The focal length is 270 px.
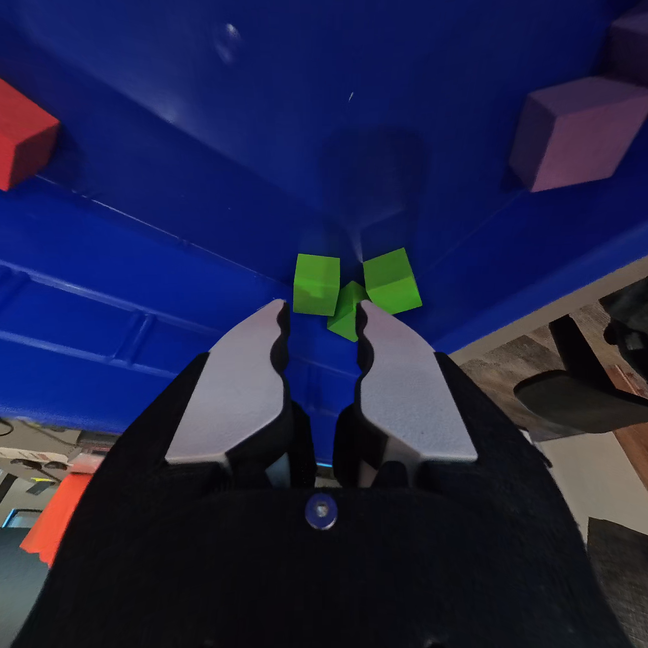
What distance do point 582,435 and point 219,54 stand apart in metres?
4.242

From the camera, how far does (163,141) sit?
11.6cm

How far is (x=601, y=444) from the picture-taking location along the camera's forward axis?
2716 millimetres

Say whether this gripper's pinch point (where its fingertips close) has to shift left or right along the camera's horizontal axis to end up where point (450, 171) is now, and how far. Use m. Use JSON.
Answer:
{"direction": "right", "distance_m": 0.057}

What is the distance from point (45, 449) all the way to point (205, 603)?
1114mm

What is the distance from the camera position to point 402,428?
68 mm

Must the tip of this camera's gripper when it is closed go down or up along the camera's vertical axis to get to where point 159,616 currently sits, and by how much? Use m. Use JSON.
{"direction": "down", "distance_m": 0.051}

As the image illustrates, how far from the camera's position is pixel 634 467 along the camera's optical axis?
92.39 inches

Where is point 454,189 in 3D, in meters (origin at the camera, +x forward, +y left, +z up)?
(0.128, -0.061, 0.063)

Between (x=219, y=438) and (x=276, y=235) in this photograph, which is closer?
(x=219, y=438)

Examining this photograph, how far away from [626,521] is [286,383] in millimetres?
3806

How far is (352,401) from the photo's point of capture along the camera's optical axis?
169 millimetres

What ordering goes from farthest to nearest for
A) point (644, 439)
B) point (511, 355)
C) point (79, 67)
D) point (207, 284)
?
point (644, 439)
point (511, 355)
point (207, 284)
point (79, 67)

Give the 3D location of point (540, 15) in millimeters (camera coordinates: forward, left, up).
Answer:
(85, -68, 96)

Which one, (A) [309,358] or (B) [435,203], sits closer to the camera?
(B) [435,203]

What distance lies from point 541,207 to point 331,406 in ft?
0.461

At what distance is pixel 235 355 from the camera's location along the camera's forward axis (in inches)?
3.61

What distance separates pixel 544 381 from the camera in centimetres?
32.8

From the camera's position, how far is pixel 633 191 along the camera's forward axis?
95mm

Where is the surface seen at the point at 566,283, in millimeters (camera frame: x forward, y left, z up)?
(110, -98, 16)

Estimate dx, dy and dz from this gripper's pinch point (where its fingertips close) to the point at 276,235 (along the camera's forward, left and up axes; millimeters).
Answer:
(8, 26, 40)

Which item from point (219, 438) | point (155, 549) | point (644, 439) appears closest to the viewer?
point (155, 549)

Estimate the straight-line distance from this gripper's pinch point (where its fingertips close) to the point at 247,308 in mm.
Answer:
45

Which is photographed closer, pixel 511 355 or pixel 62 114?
pixel 62 114

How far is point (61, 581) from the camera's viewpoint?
0.045m

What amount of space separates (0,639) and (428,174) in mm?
3665

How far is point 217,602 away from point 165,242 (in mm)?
155
